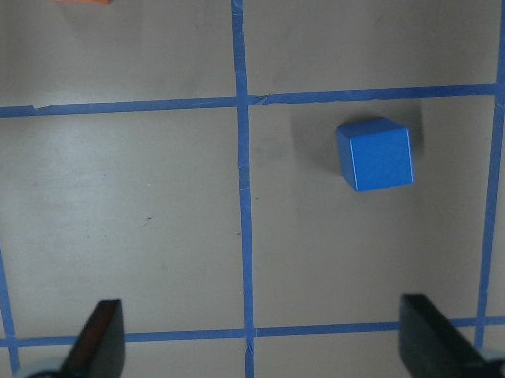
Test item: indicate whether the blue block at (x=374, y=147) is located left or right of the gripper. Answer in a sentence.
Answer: The side of the gripper that the blue block at (x=374, y=147) is on is the right.
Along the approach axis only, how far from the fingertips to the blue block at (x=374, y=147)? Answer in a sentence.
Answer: Depth-wise, along the approach, the blue block at (x=374, y=147) lies in front of the fingers by 21.7 centimeters.
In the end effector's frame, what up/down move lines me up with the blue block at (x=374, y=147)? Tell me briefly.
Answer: The gripper should go 3.5 centimeters up.
